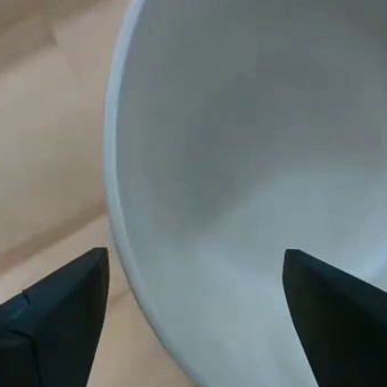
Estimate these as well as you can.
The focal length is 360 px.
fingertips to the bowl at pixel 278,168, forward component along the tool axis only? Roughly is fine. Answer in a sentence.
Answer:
Only counting the approach direction, the bowl at pixel 278,168 is forward of the fingertip plane by 6 cm.
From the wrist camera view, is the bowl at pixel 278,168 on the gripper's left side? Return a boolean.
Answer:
False
